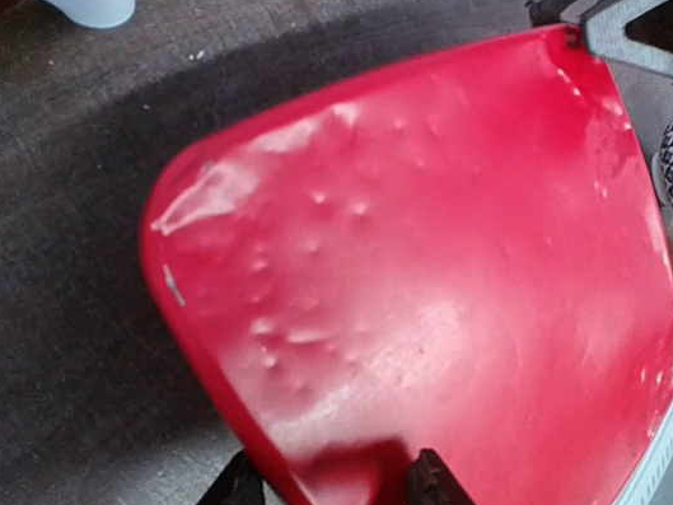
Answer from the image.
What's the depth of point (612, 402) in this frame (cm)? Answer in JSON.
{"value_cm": 13.1}
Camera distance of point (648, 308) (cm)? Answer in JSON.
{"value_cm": 14.7}
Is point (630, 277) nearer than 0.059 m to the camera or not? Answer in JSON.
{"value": false}
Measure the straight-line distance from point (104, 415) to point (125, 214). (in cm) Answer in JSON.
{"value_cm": 6.6}
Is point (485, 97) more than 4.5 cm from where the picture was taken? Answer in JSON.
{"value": true}
